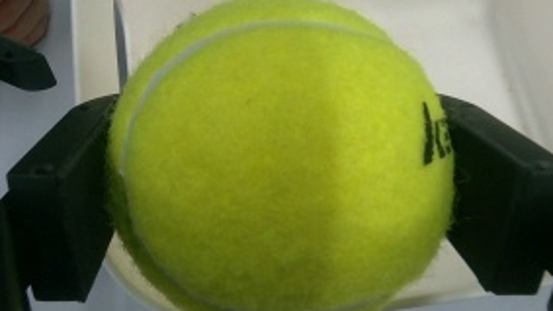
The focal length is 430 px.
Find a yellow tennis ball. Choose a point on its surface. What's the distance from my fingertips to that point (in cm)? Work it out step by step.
Where the fingertips would meet: pixel (273, 155), depth ≈ 11.2 cm
Yellow tennis ball: pixel (282, 155), depth ≈ 7.2 cm
Ahead = object depth - fingertip depth = 7.2 - 11.2 = -4.0 cm
Right of the fingertips ≈ -0.2 cm
Down from the fingertips ≈ -0.2 cm
Straight-line distance = sqrt(ahead^2 + right^2 + down^2) = sqrt((-4.0)^2 + (-0.2)^2 + (-0.2)^2) = 4.0 cm
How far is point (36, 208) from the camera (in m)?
0.07
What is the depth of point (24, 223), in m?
0.07
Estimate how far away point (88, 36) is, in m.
0.14
